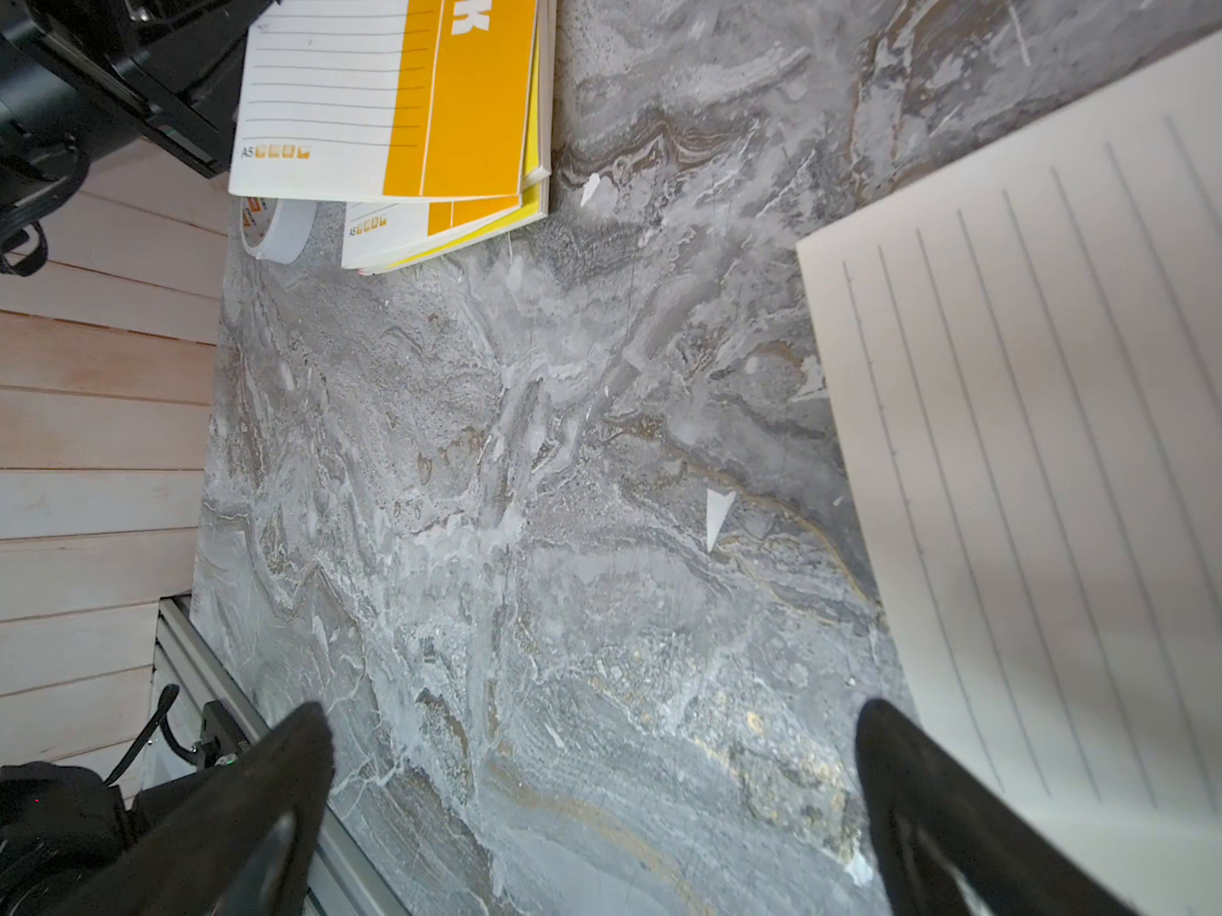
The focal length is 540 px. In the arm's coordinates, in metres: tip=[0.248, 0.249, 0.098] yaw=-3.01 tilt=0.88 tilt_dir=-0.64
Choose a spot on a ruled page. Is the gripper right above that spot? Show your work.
Ruled page: at (1108, 334)
Going straight down, the gripper lands at: (792, 636)
Error right in the picture ≈ 0.074 m
Error up in the picture ≈ 0.073 m
Picture right, in the arm's axes = (cos(yaw), sin(yaw)) = (cos(-3.01), sin(-3.01)) = (-0.991, -0.131)
Picture up, in the arm's axes = (-sin(yaw), cos(yaw)) = (0.131, -0.991)
Move = error right * picture right + error up * picture up = 0.074 * (-0.991, -0.131) + 0.073 * (0.131, -0.991) = (-0.064, -0.082) m
New position = tip + move = (0.248, 0.249) + (-0.064, -0.082) = (0.184, 0.167) m
Length of the move = sqrt((-0.064)^2 + (-0.082)^2) = 0.104 m
Lined up (within 0.02 m)? 0.104 >= 0.02, so no
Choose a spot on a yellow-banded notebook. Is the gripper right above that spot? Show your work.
Yellow-banded notebook: at (394, 45)
Going straight down, the gripper lands at: (792, 636)
Error right in the picture ≈ -0.145 m
Error up in the picture ≈ 0.219 m
Picture right, in the arm's axes = (cos(yaw), sin(yaw)) = (cos(-3.01), sin(-3.01)) = (-0.991, -0.131)
Picture up, in the arm's axes = (-sin(yaw), cos(yaw)) = (0.131, -0.991)
Move = error right * picture right + error up * picture up = -0.145 * (-0.991, -0.131) + 0.219 * (0.131, -0.991) = (0.172, -0.198) m
New position = tip + move = (0.248, 0.249) + (0.172, -0.198) = (0.420, 0.051) m
Length of the move = sqrt(0.172^2 + (-0.198)^2) = 0.262 m
Lined up (within 0.02 m)? 0.262 >= 0.02, so no
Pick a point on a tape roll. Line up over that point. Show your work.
Tape roll: at (276, 220)
Going straight down, the gripper lands at: (792, 636)
Error right in the picture ≈ -0.354 m
Error up in the picture ≈ 0.218 m
Picture right, in the arm's axes = (cos(yaw), sin(yaw)) = (cos(-3.01), sin(-3.01)) = (-0.991, -0.131)
Picture up, in the arm's axes = (-sin(yaw), cos(yaw)) = (0.131, -0.991)
Move = error right * picture right + error up * picture up = -0.354 * (-0.991, -0.131) + 0.218 * (0.131, -0.991) = (0.379, -0.170) m
New position = tip + move = (0.248, 0.249) + (0.379, -0.170) = (0.627, 0.079) m
Length of the move = sqrt(0.379^2 + (-0.170)^2) = 0.415 m
Lined up already (within 0.02 m)? 0.415 >= 0.02, so no
